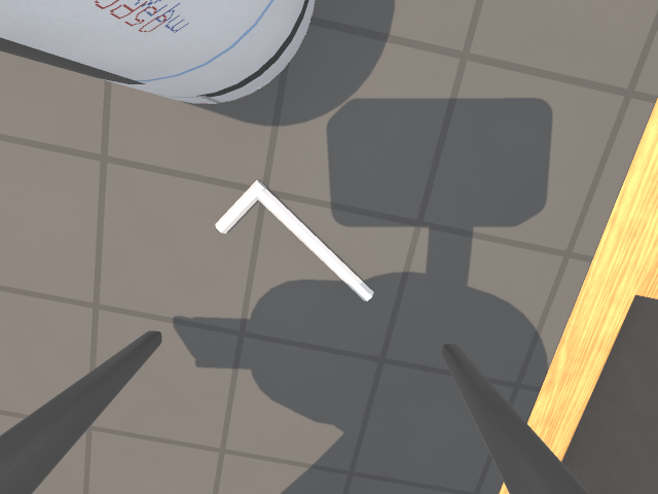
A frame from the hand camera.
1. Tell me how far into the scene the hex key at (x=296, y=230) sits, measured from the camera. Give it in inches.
5.5 in or so.
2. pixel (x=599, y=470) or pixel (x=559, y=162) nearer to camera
Pixel (x=559, y=162) is nearer the lens.
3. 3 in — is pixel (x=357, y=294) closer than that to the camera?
Nope
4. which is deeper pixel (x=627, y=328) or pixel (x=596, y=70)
Pixel (x=627, y=328).
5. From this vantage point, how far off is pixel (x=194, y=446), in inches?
It's 6.6 in away.
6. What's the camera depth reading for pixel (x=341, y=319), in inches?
Close to 6.0 in.
